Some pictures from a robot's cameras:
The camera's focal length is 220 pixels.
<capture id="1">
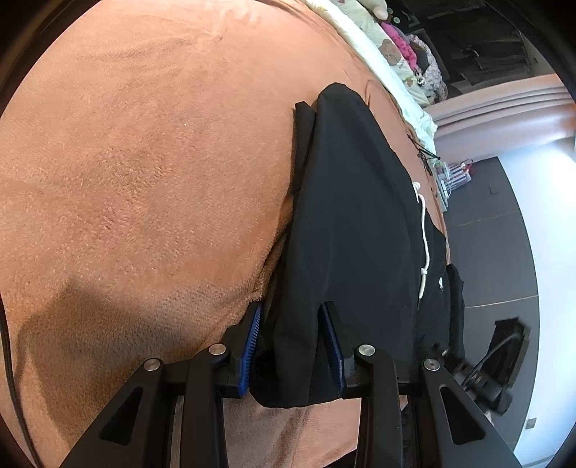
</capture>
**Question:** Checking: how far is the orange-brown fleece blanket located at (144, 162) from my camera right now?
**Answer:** 8.4 centimeters

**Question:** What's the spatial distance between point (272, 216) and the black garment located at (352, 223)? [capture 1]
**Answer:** 7.0 centimeters

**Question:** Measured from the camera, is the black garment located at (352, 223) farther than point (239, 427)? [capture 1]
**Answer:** yes

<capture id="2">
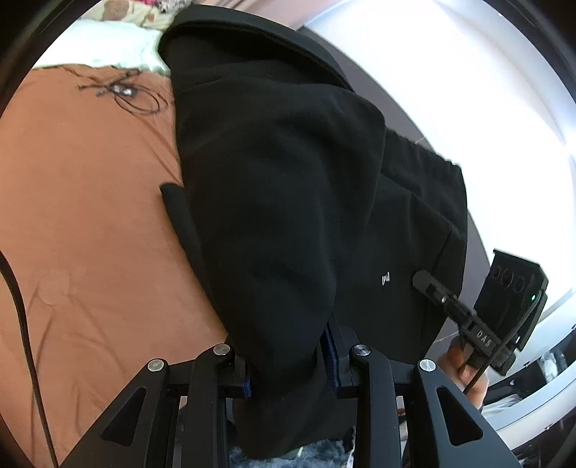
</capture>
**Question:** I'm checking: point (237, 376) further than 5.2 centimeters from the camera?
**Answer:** yes

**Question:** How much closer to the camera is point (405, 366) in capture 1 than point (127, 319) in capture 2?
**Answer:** 20.4 centimeters

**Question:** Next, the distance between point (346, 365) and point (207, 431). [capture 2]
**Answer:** 5.1 centimeters

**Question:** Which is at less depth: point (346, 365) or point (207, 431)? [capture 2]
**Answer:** point (207, 431)

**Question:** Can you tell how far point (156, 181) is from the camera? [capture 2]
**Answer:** 42.6 centimeters

